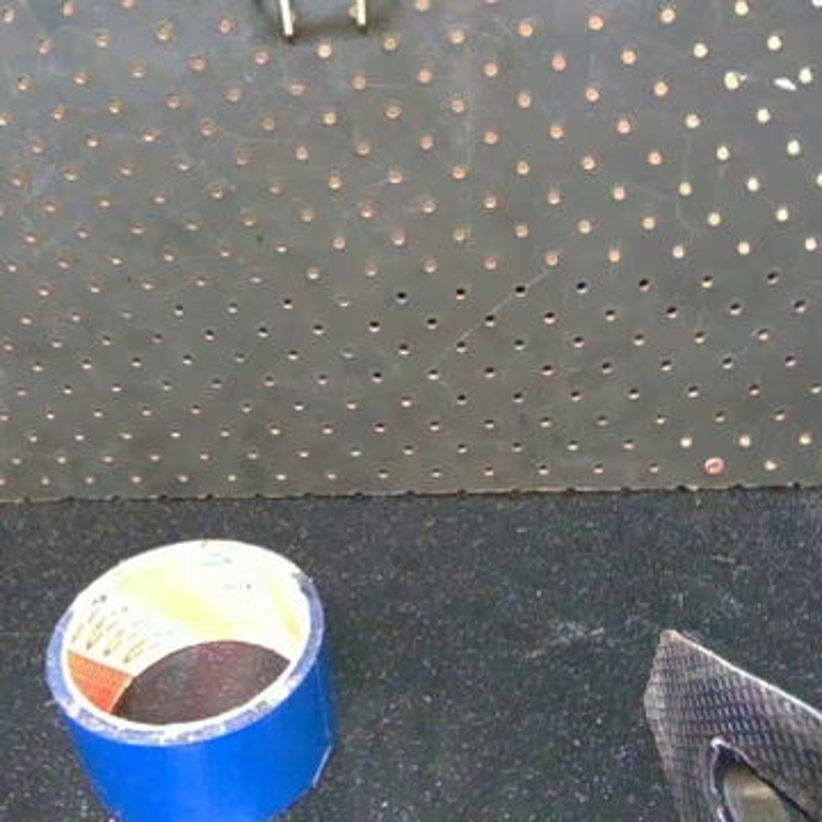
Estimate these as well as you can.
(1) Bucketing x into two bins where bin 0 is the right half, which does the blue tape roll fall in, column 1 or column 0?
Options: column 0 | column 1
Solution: column 1
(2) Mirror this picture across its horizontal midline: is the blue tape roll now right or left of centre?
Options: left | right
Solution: left
